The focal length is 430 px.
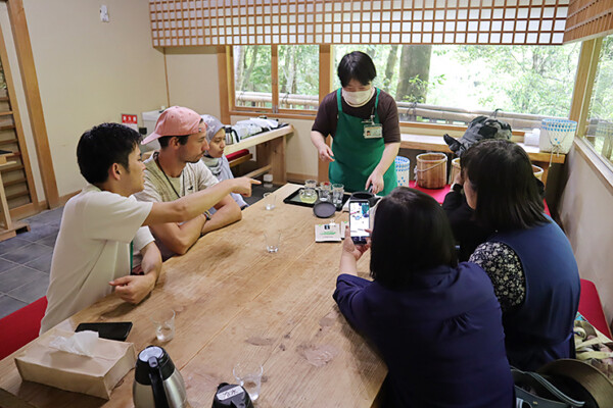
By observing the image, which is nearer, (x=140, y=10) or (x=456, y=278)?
(x=456, y=278)

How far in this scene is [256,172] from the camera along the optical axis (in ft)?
16.1

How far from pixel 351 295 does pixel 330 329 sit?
12 centimetres

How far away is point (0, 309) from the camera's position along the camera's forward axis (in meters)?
2.66

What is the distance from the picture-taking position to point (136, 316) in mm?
1322

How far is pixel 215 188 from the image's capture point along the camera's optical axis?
170 cm

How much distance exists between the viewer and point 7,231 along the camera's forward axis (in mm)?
3654

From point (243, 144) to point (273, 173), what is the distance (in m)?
1.01

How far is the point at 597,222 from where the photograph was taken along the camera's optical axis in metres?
2.41

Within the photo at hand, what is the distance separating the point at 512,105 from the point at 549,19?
2.63 ft

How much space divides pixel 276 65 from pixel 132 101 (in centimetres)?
177

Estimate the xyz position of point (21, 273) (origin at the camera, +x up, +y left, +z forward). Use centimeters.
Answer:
(-51, 207, 310)

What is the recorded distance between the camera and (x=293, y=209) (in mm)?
2256

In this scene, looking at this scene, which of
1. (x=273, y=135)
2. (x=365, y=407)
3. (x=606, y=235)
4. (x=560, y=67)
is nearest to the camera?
(x=365, y=407)

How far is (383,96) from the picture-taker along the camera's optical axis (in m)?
2.58

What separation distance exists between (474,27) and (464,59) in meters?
0.36

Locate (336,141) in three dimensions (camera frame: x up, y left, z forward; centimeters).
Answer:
(41, -19, 275)

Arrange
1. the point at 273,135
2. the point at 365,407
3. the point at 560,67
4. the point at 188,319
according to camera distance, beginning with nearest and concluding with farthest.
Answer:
1. the point at 365,407
2. the point at 188,319
3. the point at 560,67
4. the point at 273,135

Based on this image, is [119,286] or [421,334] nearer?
[421,334]

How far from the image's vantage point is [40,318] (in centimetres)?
182

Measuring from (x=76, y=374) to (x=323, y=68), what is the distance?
4.16 metres

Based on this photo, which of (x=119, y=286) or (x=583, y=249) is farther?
(x=583, y=249)

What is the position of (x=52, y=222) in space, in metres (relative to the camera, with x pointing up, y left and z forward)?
(-0.18, 2.41, 4.03)
